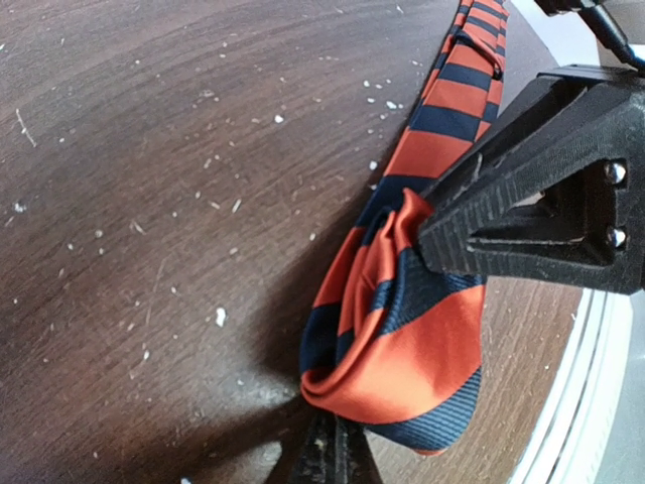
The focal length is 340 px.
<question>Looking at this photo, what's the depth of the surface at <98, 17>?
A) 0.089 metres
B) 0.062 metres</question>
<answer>A)</answer>
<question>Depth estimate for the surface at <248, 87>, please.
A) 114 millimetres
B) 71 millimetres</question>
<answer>A)</answer>
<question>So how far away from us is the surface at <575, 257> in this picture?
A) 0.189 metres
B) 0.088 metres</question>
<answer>B)</answer>
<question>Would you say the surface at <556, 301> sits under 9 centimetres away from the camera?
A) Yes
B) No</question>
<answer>B)</answer>
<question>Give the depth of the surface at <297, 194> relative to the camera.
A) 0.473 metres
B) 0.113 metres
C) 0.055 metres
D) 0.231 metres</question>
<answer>B)</answer>
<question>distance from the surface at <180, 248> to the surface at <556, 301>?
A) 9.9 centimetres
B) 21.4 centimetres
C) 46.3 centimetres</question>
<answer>B)</answer>
